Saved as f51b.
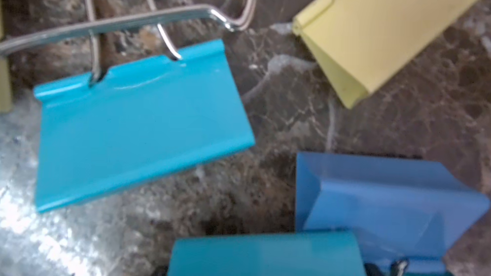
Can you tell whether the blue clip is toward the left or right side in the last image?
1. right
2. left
2
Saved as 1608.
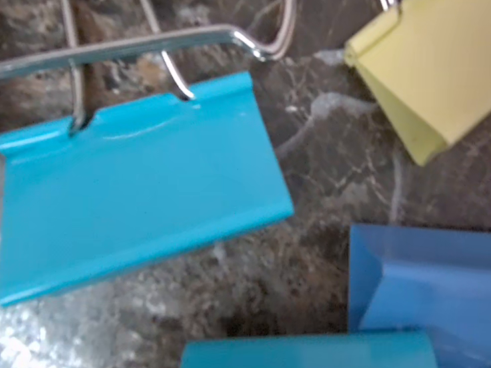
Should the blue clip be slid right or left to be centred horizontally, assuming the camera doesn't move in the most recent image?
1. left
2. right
2
